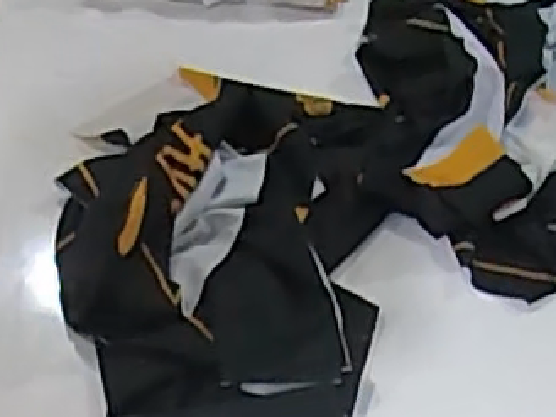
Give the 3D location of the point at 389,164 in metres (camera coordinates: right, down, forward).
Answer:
(0.098, -0.039, 0.867)

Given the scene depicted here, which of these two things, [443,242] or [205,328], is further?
[443,242]

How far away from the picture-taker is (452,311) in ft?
2.536

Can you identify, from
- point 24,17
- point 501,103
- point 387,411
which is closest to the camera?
point 387,411

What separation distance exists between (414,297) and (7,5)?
591mm

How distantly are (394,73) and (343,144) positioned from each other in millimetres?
105

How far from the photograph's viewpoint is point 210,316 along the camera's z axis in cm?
75.8

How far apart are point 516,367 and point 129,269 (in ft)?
0.986

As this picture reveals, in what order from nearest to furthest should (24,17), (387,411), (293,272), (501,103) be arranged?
(387,411) → (293,272) → (501,103) → (24,17)

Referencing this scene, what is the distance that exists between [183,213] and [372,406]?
0.224 meters

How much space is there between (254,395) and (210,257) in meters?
0.133

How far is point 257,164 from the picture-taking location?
858mm

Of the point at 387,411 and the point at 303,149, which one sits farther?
the point at 303,149

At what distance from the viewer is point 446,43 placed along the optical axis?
94.6 cm

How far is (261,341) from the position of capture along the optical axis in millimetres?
735

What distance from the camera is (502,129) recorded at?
2.860 feet

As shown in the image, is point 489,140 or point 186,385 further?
point 489,140

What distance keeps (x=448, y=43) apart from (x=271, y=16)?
223 millimetres

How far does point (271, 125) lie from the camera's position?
898mm

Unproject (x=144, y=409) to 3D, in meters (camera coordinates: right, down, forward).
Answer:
(-0.093, 0.141, 0.706)

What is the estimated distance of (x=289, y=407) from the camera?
2.319 ft

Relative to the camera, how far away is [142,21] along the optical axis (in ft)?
3.599

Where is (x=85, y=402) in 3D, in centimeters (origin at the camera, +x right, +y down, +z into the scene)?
(-13.7, 13.9, 72.2)
